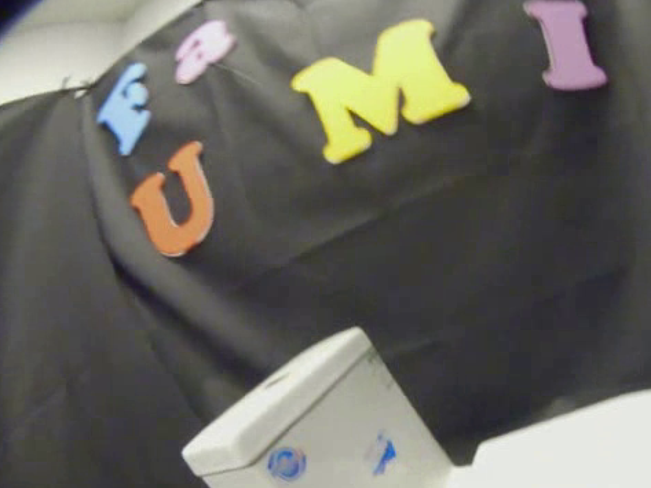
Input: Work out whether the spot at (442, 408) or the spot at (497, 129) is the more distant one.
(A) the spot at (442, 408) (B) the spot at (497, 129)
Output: A
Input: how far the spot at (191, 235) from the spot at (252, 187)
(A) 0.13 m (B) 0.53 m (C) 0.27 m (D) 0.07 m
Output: C
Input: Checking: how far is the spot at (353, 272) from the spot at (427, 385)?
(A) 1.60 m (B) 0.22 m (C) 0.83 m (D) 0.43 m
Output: D
